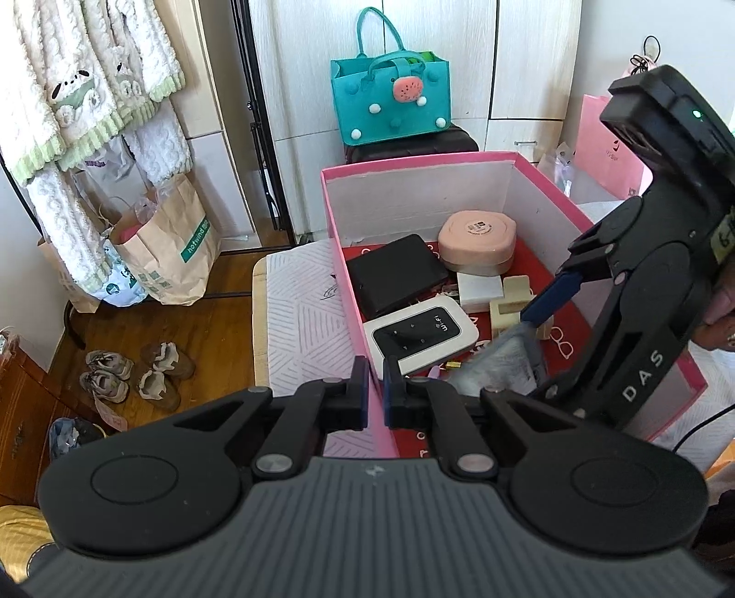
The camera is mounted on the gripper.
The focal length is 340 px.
Please estimate how far the spot at pixel 177,193 lies from the black suitcase at 409,146. In cm, please. Round it.
69cm
From the camera, how far is the black suitcase at 409,146? In cm, please. Round it.
84cm
camera to the spot at pixel 118,178 distance pls
In cm, please. Round it.
96cm
How far away does the spot at pixel 267,403 sit from the point where this was shot? In cm, please. Round it.
8cm
Camera distance of the spot at pixel 425,331? In cm, please. Round it.
28cm
